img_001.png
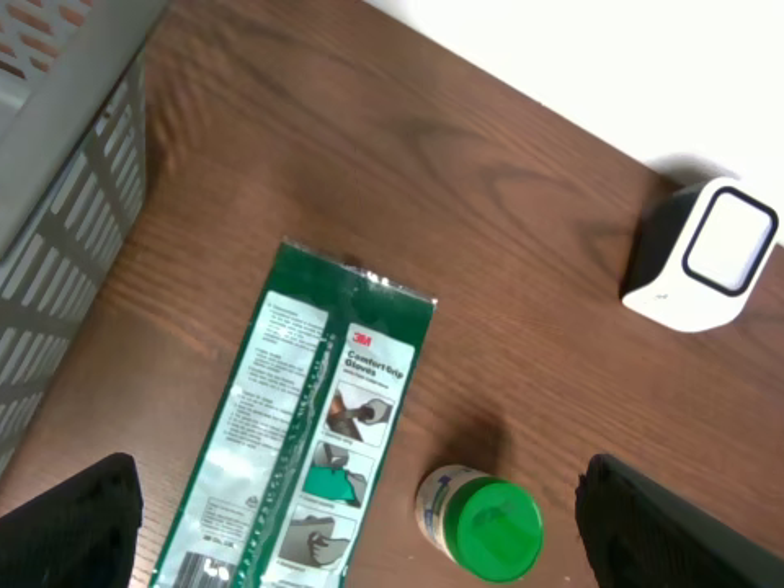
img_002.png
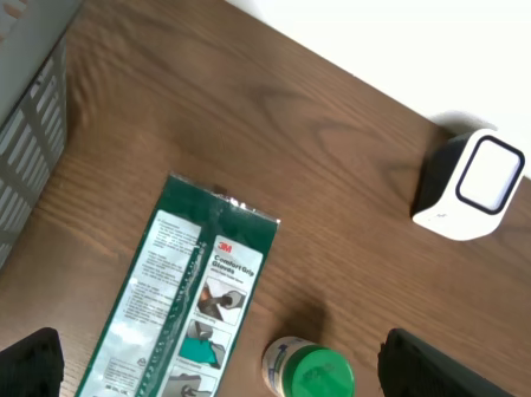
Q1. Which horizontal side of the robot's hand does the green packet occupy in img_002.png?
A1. left

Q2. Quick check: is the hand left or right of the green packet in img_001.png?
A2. right

